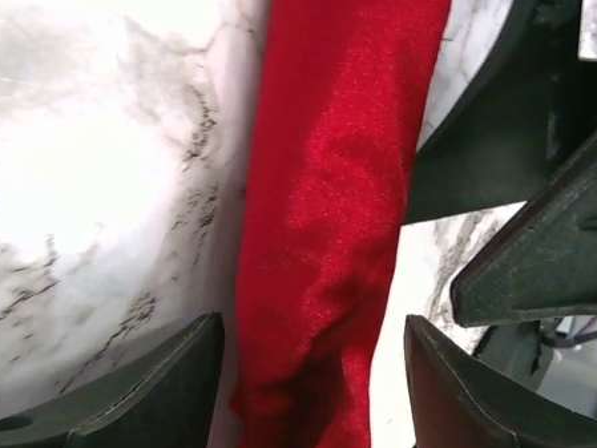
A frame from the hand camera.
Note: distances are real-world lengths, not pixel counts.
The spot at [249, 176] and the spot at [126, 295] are 1.9 in apart.
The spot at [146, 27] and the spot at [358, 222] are 2.8 in apart.
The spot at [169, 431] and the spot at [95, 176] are 2.3 in apart.
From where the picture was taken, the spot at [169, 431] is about 3.9 in away.
